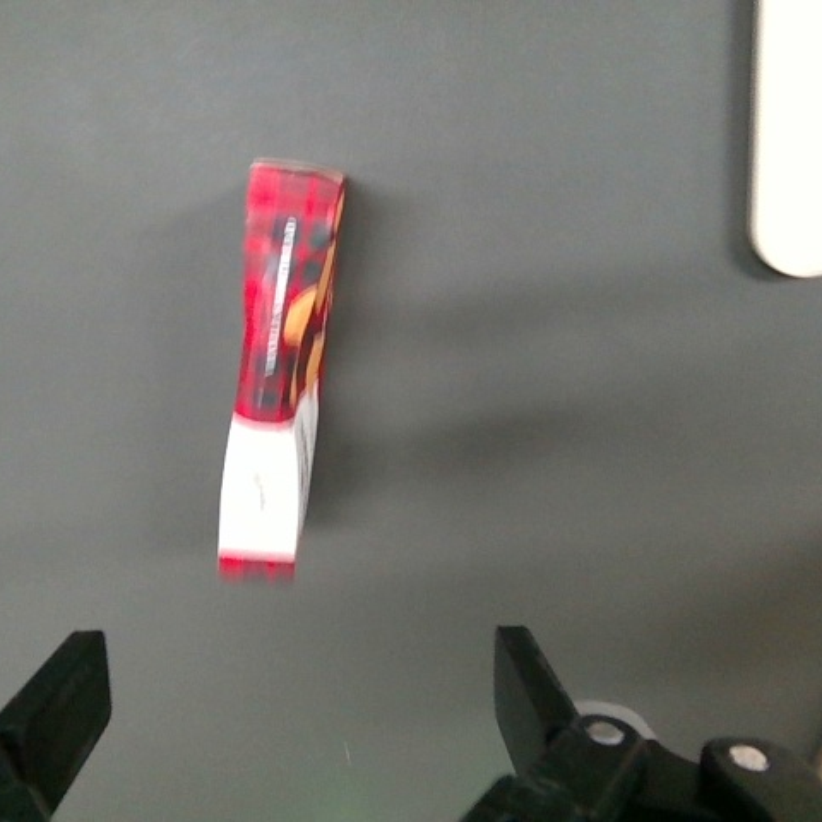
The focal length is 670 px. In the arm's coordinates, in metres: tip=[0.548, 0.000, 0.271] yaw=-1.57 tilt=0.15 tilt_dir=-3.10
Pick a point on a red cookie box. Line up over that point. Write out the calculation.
Red cookie box: pixel (279, 370)
Going straight down, the gripper lands at: (319, 378)
Gap right in the picture ≈ -0.018 m
Gap up in the picture ≈ 0.020 m
Picture right, in the arm's axes = (cos(yaw), sin(yaw)) = (cos(-1.57), sin(-1.57)) = (0.001, -1.000)
Picture up, in the arm's axes = (-sin(yaw), cos(yaw)) = (1.000, 0.001)
Move = gap right * picture right + gap up * picture up = -0.018 * (0.001, -1.000) + 0.020 * (1.000, 0.001) = (0.020, 0.018) m
New position = tip + move = (0.548, 0.000) + (0.020, 0.018) = (0.568, 0.018) m
Length of the move = sqrt(0.020^2 + 0.018^2) = 0.027 m
Already lined up (within 0.02 m)? 0.027 >= 0.02, so no
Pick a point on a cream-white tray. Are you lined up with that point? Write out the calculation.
Cream-white tray: pixel (821, 137)
Going straight down, the gripper lands at: (319, 378)
Gap right in the picture ≈ 0.293 m
Gap up in the picture ≈ 0.133 m
Picture right, in the arm's axes = (cos(yaw), sin(yaw)) = (cos(-1.57), sin(-1.57)) = (0.001, -1.000)
Picture up, in the arm's axes = (-sin(yaw), cos(yaw)) = (1.000, 0.001)
Move = gap right * picture right + gap up * picture up = 0.293 * (0.001, -1.000) + 0.133 * (1.000, 0.001) = (0.133, -0.293) m
New position = tip + move = (0.548, 0.000) + (0.133, -0.293) = (0.681, -0.293) m
Length of the move = sqrt(0.133^2 + (-0.293)^2) = 0.322 m
Lined up (within 0.02 m)? 0.322 >= 0.02, so no
